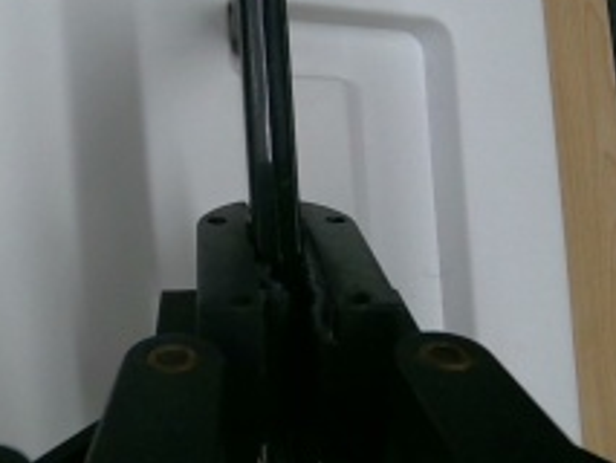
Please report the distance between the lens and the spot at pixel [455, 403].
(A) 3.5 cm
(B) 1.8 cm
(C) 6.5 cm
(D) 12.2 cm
(C) 6.5 cm
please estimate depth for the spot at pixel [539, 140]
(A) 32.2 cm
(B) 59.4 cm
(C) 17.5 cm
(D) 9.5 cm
(C) 17.5 cm
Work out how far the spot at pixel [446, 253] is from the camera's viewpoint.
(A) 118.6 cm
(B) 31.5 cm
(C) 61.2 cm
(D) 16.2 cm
(D) 16.2 cm
